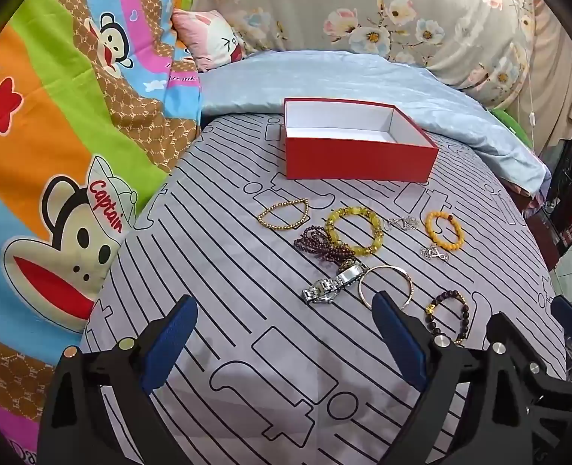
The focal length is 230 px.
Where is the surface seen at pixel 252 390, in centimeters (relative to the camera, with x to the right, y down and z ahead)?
(-2.7, 12.9, 15.4)

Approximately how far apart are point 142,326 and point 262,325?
12.3 centimetres

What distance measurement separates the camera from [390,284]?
8.53 inches

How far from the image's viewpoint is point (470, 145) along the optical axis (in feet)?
1.449

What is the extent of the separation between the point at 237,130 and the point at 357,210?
0.300 metres

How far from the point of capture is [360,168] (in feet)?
0.989

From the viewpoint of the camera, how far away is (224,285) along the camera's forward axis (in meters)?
0.219

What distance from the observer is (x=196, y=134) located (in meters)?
0.464

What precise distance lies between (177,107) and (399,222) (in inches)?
20.38

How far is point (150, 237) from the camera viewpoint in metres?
0.253

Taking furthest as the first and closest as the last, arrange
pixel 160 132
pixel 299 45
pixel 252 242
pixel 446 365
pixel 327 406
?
pixel 299 45 → pixel 160 132 → pixel 252 242 → pixel 327 406 → pixel 446 365

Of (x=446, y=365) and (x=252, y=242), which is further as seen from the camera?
(x=252, y=242)

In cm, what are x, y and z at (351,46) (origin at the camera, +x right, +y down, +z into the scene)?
(35.1, -97.1, 88.0)

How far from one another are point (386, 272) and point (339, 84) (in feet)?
1.905

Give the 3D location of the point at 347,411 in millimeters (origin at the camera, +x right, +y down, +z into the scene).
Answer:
(50, 144, 139)

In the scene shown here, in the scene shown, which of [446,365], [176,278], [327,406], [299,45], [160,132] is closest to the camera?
[446,365]

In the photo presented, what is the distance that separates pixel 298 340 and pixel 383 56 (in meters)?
1.357

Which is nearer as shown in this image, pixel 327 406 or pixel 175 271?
pixel 327 406

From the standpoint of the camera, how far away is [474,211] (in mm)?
277

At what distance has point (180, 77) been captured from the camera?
516 mm

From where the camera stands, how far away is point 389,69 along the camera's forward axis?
0.795m

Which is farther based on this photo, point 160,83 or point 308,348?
point 160,83

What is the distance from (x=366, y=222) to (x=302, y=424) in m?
0.228
